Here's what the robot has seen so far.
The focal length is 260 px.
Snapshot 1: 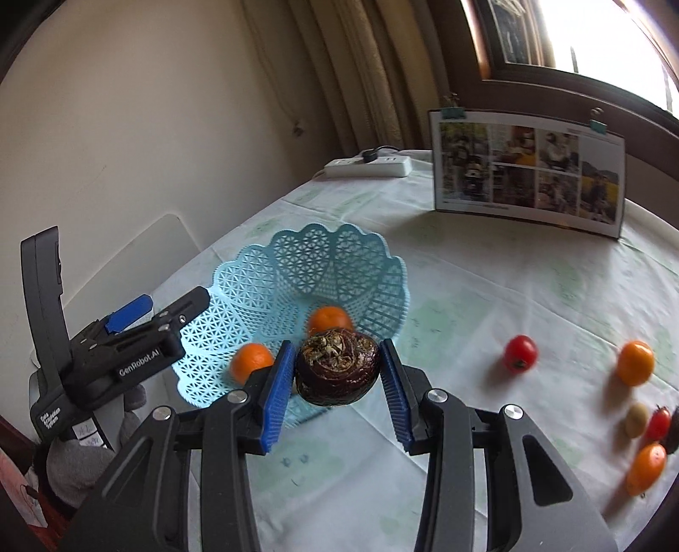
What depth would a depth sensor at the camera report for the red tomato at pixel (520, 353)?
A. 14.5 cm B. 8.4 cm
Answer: A.
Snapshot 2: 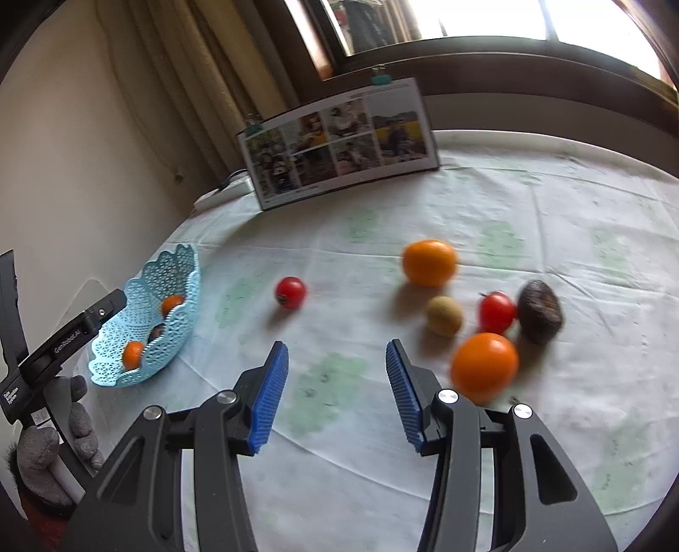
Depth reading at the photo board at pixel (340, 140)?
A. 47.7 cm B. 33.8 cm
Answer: B.
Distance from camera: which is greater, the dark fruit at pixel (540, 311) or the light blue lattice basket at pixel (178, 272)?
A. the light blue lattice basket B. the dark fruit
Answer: A.
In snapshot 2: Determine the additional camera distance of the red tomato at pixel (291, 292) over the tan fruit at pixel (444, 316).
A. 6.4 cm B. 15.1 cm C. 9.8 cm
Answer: A.
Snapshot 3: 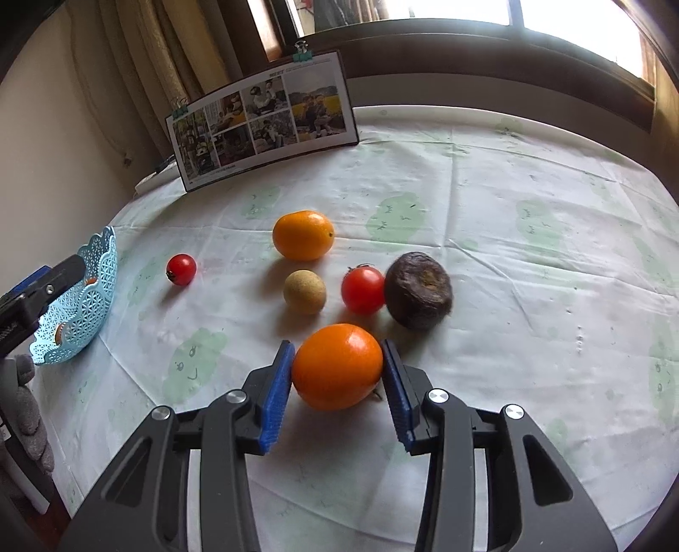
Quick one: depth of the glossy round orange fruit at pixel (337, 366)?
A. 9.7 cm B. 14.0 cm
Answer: A.
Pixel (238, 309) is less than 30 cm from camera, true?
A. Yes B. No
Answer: A.
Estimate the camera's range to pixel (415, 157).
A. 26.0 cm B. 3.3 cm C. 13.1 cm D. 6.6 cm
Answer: A.
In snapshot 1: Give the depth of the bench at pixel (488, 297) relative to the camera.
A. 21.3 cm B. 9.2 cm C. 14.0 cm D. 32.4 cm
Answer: A.
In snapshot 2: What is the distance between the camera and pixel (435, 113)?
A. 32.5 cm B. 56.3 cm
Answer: B.
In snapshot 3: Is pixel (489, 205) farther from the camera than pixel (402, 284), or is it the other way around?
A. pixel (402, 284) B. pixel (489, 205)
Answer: B.
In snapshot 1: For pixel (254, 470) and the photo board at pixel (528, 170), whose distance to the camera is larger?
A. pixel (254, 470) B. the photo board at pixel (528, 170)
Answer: B.
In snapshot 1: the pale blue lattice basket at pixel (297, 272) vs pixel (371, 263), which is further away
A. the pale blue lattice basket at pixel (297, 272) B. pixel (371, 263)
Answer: A.
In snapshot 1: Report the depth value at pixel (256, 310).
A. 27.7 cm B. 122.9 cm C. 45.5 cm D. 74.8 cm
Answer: A.
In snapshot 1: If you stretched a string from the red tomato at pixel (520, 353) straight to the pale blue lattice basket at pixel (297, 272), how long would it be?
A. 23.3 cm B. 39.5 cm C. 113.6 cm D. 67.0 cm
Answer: A.
